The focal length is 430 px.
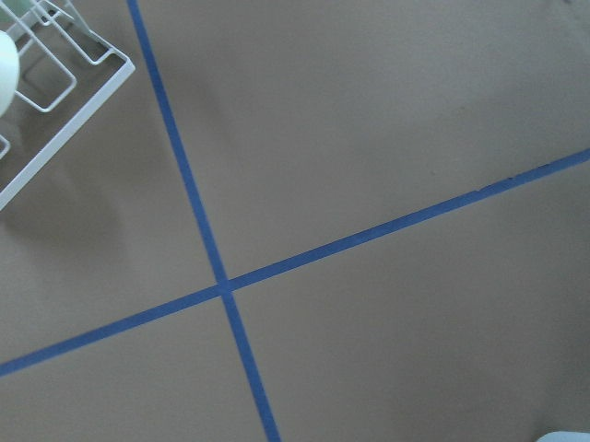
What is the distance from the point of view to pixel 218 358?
0.345 meters

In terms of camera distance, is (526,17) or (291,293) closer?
(291,293)

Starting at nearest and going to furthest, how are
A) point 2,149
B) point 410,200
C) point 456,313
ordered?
point 456,313, point 410,200, point 2,149

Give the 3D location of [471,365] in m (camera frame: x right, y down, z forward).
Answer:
(0.137, 0.110, 0.333)

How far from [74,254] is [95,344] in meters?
0.081

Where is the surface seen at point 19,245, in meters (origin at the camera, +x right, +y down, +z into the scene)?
(-0.245, 0.020, 0.380)

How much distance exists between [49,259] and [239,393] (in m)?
0.203

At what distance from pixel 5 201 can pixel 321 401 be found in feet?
1.079

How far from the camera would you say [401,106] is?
0.396 m

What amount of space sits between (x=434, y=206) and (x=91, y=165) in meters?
0.312

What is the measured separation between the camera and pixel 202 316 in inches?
13.96

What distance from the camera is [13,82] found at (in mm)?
315

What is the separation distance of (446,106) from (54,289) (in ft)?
1.258

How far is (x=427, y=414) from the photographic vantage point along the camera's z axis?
0.325 metres

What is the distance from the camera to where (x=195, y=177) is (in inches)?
15.30

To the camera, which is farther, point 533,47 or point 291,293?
point 533,47

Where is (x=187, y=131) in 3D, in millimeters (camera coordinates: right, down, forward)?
(-101, -87, 402)

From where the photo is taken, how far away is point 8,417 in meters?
0.342

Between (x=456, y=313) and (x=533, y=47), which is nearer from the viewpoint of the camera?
(x=456, y=313)

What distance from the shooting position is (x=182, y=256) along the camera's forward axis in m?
0.369

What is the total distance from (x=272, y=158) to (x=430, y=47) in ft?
0.616

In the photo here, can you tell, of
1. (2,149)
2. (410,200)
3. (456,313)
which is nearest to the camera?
(456,313)

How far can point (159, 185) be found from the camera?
0.388 metres
